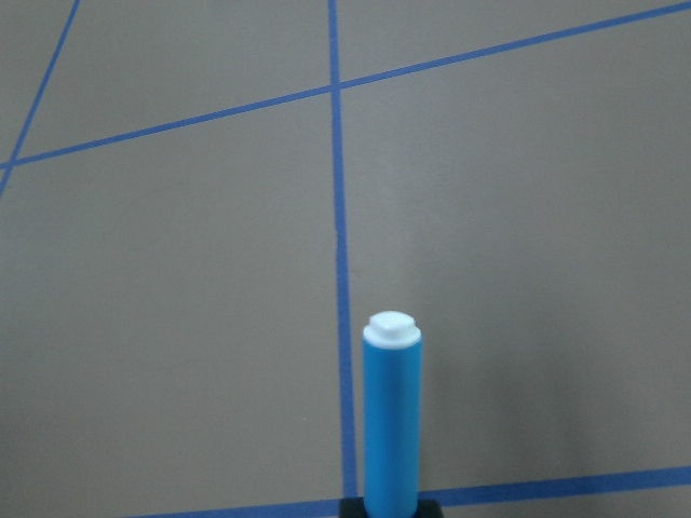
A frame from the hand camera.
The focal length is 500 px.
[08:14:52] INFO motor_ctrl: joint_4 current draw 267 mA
[request] Using depth, how far is the spot located at (391,414) from the surface at (653,16)? [cm]
[reply] ~50.7 cm
[request] which one is more distant the spot located at (391,414) or the surface at (135,36)
[reply] the surface at (135,36)
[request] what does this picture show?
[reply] a bright blue cylinder with a whitish top stands out against a plain grey surface crossed by blue lines.
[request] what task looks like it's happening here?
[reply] it looks like the gripper is holding or picking up an upright cylinder, though the exact task isn't clear.
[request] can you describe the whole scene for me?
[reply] the view is of a dull grey surface with several straight blue lines running across it, some of them crossing. a bright blue cylinder with a pale end sits near the bottom of the frame, with a bit of something dark at its base. the rest of the surface is empty.
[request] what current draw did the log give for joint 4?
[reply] the log gave a current draw of 267 mA for joint 4.
